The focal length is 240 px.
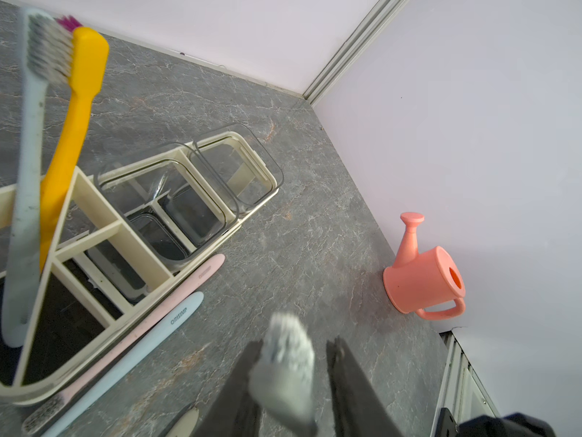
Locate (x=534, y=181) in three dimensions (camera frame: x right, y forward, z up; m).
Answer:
(0.497, 0.498, 0.072)

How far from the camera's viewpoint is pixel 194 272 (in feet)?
0.868

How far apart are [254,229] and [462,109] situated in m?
0.533

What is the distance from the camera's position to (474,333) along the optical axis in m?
0.603

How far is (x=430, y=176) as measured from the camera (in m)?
0.600

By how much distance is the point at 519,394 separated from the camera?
0.571 metres

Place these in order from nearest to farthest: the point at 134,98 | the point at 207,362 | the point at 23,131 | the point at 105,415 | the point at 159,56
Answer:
the point at 23,131 → the point at 105,415 → the point at 207,362 → the point at 134,98 → the point at 159,56

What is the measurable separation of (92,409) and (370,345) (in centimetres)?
35.8

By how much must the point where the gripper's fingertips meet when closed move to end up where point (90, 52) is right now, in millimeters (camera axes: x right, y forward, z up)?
(-80, 1, 111)

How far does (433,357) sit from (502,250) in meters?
0.270

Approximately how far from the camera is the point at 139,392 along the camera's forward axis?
19.6cm

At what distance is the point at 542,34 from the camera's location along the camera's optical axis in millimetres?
456

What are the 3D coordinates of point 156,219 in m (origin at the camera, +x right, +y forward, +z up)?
(-0.137, 0.251, -0.001)

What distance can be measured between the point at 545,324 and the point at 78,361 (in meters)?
0.778

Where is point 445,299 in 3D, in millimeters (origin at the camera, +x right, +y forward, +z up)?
(285, 455, -141)

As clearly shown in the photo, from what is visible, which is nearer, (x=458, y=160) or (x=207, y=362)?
(x=207, y=362)

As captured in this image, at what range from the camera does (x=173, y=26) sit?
1.327ft

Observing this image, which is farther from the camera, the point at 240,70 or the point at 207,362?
the point at 240,70

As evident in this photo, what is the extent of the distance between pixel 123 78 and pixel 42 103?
0.918 ft

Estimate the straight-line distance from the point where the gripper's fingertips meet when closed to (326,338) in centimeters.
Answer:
27.8

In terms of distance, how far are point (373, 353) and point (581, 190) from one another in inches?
19.44

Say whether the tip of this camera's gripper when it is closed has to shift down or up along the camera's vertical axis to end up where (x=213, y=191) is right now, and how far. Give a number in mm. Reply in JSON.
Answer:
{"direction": "up", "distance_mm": 71}

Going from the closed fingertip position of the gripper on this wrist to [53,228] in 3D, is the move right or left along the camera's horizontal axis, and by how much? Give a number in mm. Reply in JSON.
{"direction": "left", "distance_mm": 128}

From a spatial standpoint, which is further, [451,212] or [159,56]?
[451,212]

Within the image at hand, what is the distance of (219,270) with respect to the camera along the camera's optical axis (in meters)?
0.288

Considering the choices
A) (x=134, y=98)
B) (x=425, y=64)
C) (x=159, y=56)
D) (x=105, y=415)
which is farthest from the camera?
(x=425, y=64)

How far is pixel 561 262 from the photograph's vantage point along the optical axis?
1.623 feet
